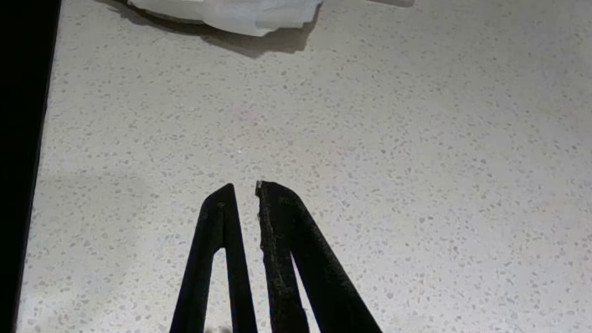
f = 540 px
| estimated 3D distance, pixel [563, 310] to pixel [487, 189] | 87 mm. |
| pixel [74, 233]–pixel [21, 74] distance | 149 mm. |
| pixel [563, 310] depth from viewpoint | 330 mm. |
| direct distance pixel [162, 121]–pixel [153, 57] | 68 mm. |
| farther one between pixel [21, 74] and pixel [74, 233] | Pixel [21, 74]. |
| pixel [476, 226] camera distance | 358 mm. |
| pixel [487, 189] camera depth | 377 mm. |
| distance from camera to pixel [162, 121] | 383 mm. |
